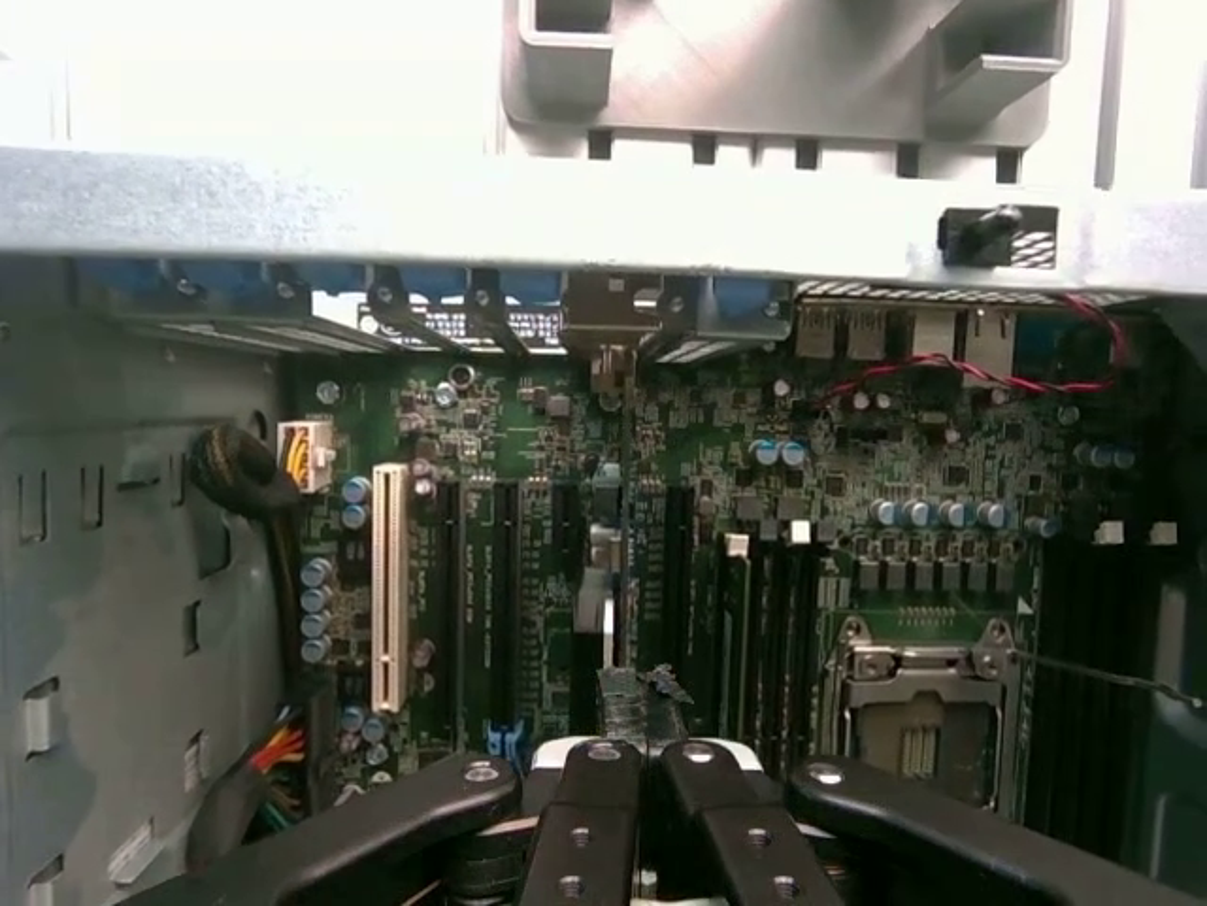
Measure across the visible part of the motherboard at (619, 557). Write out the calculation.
Real size ≈ 27.2 cm
Edges: (303, 545), (1036, 574)
Apparent size = √((1036 − 303)² + (574 − 545)²) = 734 px
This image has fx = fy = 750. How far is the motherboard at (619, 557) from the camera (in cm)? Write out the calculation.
Distance = focal length × real size / apparent size = 750 × 27.2 / 734 = 27.8 cm
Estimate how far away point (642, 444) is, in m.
0.27
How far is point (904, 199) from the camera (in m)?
0.12
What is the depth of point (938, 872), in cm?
8.6
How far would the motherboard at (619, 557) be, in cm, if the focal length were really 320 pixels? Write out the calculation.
Distance = focal length × real size / apparent size = 320 × 27.2 / 734 = 11.9 cm
